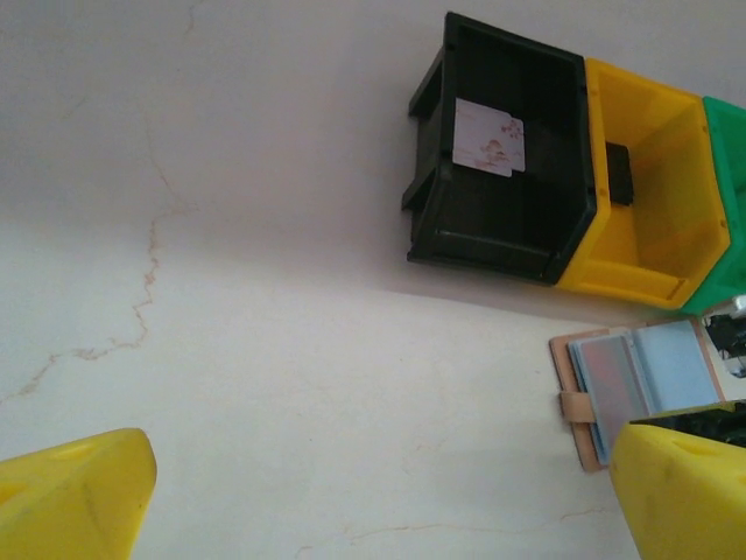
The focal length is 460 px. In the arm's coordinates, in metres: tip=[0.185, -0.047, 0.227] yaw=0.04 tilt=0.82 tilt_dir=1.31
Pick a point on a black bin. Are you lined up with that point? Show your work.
Black bin: pixel (519, 226)
Spot straight below the gripper: (279, 438)
Gap right in the picture ≈ 0.188 m
Gap up in the picture ≈ 0.167 m
Picture right, in the arm's axes = (cos(yaw), sin(yaw)) = (cos(0.04), sin(0.04)) = (0.999, 0.040)
Picture up, in the arm's axes = (-sin(yaw), cos(yaw)) = (-0.040, 0.999)
Move = gap right * picture right + gap up * picture up = 0.188 * (0.999, 0.040) + 0.167 * (-0.040, 0.999) = (0.181, 0.174) m
Target = tip + move = (0.185, -0.047) + (0.181, 0.174) = (0.366, 0.127) m
Length of the move = sqrt(0.181^2 + 0.174^2) = 0.251 m
Lined up (within 0.02 m)? 0.251 >= 0.02, so no
